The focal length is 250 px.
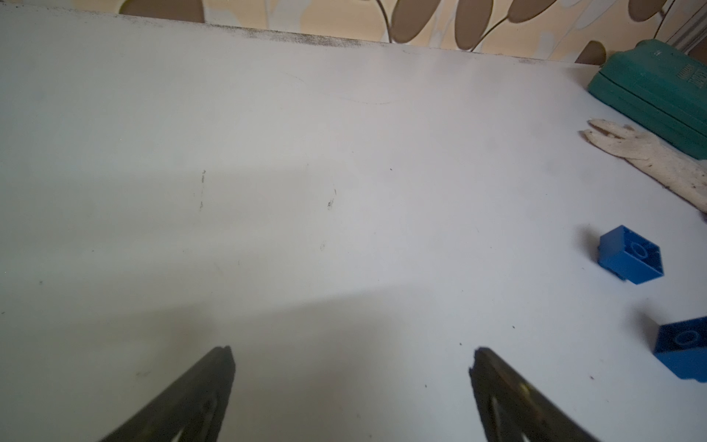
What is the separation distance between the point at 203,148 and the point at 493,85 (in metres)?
0.396

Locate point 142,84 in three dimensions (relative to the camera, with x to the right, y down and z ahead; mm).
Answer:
(-194, -117, 229)

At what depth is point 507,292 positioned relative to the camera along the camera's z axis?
18.2 centimetres

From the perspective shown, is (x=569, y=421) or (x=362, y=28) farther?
(x=362, y=28)

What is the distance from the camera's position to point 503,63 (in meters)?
0.420

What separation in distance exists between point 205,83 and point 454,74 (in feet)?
1.072

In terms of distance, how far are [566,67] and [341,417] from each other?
652 mm

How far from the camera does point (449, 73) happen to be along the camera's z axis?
0.361 metres

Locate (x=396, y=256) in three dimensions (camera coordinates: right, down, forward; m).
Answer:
(0.033, 0.025, 0.181)

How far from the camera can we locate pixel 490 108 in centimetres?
32.9

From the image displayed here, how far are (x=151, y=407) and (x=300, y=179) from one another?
0.158 meters

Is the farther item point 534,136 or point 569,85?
point 569,85

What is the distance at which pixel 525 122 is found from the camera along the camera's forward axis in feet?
1.065

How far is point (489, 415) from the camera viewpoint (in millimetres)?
83

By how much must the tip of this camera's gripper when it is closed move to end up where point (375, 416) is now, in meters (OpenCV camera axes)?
(0.012, 0.046, 0.033)

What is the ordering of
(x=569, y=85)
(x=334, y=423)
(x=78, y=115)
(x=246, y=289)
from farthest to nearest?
1. (x=569, y=85)
2. (x=78, y=115)
3. (x=246, y=289)
4. (x=334, y=423)

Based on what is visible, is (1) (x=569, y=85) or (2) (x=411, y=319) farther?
(1) (x=569, y=85)

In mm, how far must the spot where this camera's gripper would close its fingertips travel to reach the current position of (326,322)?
56

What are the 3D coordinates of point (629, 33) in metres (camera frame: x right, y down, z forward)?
(0.579, -0.365, 0.514)

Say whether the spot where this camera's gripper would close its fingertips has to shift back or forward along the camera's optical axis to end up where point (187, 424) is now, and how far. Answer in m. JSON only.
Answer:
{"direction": "back", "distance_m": 0.019}

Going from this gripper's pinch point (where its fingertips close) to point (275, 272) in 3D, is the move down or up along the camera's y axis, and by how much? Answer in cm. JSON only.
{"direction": "up", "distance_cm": 1.9}

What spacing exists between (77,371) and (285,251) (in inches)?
4.30

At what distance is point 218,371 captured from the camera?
0.086m

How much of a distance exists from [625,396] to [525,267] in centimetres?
8.8

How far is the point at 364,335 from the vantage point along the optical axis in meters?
0.148

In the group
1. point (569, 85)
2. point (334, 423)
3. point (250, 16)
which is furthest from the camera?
point (569, 85)

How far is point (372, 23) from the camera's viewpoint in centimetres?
38.0
